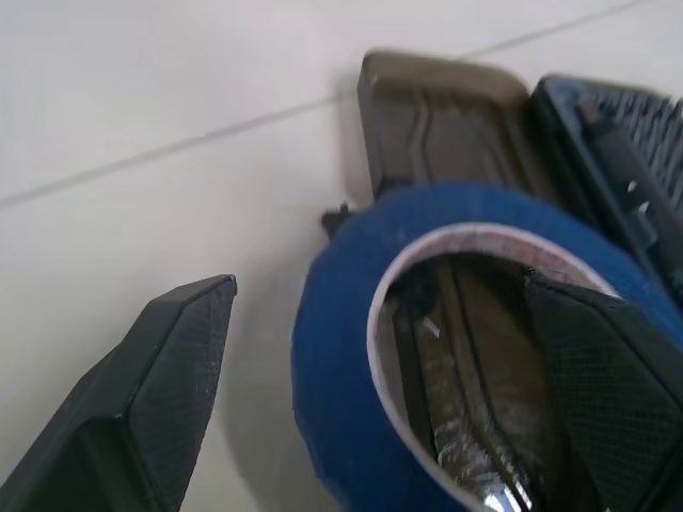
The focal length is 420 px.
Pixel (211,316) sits 9 cm from the camera.
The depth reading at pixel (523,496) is 11 cm.
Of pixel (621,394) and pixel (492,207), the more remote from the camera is pixel (492,207).
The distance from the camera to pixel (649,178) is 17 cm.
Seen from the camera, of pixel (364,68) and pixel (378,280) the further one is pixel (364,68).
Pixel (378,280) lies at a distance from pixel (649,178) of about 14 cm.
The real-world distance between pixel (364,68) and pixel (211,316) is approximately 15 cm.
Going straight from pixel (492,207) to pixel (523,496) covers 8 cm.
